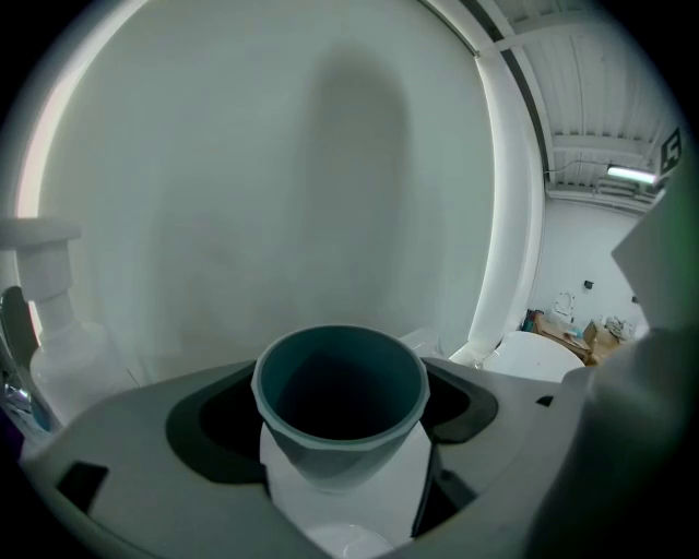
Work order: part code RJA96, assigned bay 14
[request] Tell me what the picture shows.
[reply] A wide-angle wrist-camera view shows a gripper with a dark teal cup between its jaws, facing a plain pale panel, with a white pump bottle on the left and a cluttered room on the right.
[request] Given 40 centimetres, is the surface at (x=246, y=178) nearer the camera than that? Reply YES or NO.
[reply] YES
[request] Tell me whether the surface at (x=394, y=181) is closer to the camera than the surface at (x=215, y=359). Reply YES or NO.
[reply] NO
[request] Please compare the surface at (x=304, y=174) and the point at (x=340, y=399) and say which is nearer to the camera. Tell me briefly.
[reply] Should be the point at (x=340, y=399).
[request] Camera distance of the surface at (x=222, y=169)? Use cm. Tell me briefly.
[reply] Depth: 17.8 centimetres.
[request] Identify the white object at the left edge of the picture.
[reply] It is a white bottle with a pump top.
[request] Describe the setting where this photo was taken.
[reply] It is an indoor space with pale walls and a white beamed ceiling.
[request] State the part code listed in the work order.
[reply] The part code is RJA96.
